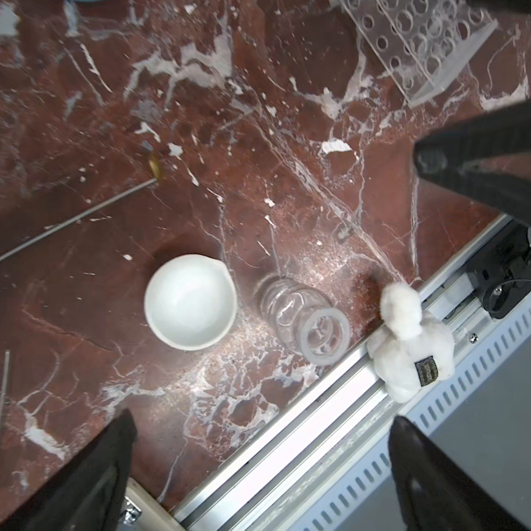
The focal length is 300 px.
With a tolerance of 2.9 centimeters, is the gripper pointed at the small white round dish seen at 189,308? No.
how far till the fingertips are even with the small white round dish seen at 189,308 About 12.8 centimeters.
